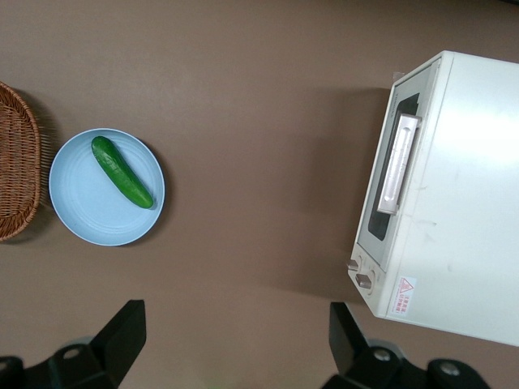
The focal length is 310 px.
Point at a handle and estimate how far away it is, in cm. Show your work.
Pixel: (400, 161)
Edge pixels: (385, 212), (410, 116)
Apparent size = sqrt((410 - 385)^2 + (212 - 116)^2) = 99 px
Physical size ≈ 13.1 cm
Depth = focal length * physical size / apparent size = 310 * 13.1 / 99 = 41.0 cm
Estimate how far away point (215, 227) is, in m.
0.626
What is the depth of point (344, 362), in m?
0.111
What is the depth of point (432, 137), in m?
0.393
